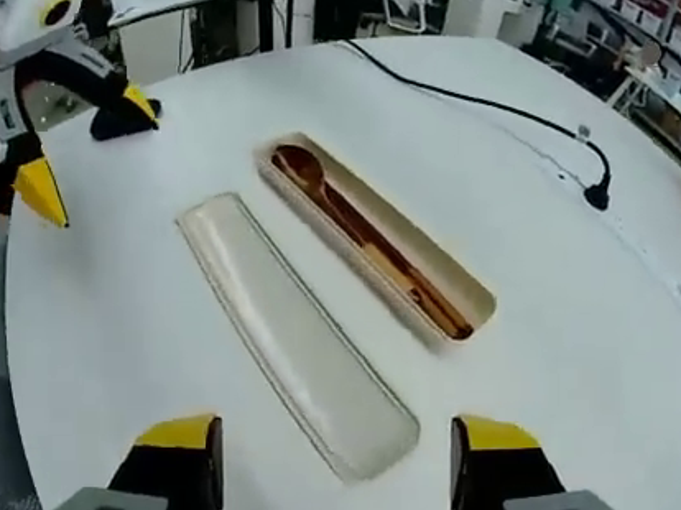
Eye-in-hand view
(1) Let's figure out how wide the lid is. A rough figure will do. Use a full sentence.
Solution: The width across the lid works out to 58mm.
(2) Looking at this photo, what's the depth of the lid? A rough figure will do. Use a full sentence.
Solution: Seen from the camera, the lid lies at a depth of 218mm.
